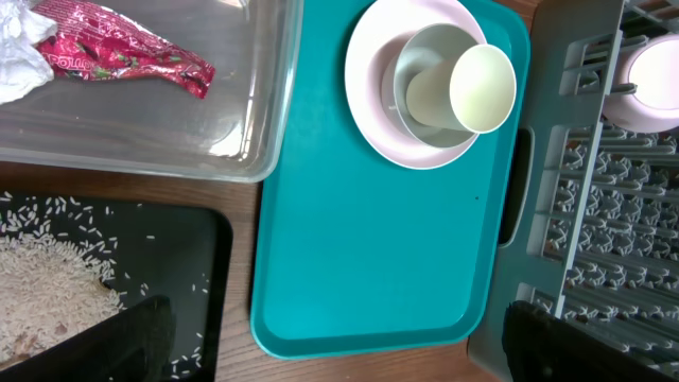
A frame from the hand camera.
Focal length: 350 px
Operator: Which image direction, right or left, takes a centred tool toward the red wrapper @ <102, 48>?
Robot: Left.
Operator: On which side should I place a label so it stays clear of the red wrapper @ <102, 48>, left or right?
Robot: Right.
